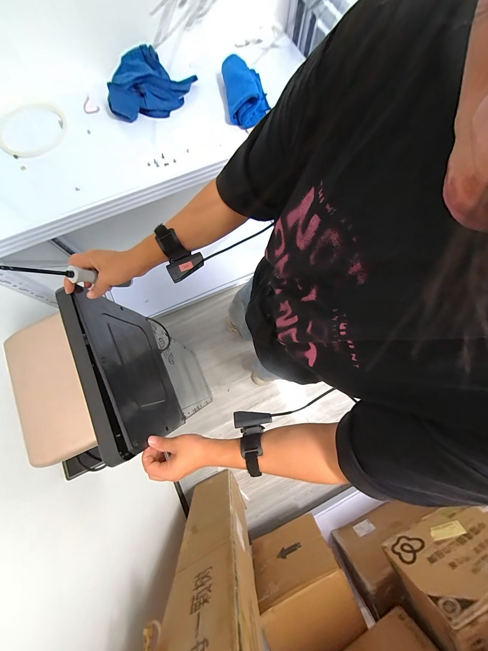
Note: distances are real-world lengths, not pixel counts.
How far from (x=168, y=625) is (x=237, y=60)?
1.44 m

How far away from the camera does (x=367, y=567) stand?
836 mm

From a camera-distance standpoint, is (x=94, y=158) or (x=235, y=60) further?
(x=94, y=158)

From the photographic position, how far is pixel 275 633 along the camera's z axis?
2.321ft

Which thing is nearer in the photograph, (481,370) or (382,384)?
(481,370)

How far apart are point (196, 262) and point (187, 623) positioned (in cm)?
79.0

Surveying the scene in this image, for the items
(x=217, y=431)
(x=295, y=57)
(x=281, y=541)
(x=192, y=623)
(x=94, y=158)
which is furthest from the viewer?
(x=217, y=431)

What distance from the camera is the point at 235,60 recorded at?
2.051 ft

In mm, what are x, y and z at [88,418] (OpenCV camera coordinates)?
(-256, 153, 373)

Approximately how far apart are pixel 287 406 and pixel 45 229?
1.29 metres

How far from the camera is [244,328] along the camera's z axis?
3.532 feet

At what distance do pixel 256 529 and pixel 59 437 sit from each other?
4.090ft

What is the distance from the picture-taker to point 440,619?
55.2cm

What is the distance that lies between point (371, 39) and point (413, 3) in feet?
0.09

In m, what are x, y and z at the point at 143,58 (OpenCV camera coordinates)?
(-0.284, -0.754, 0.639)

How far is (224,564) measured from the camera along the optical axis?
62.1 centimetres

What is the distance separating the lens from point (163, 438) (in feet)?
1.32

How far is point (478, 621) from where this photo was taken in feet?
1.71

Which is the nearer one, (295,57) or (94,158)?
(94,158)

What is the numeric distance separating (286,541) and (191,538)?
0.42m

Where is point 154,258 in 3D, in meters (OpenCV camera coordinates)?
(-0.161, -0.120, 0.406)

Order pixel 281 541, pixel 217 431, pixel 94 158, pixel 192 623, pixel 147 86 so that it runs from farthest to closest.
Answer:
pixel 217 431, pixel 281 541, pixel 94 158, pixel 147 86, pixel 192 623

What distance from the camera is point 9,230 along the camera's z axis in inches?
32.81
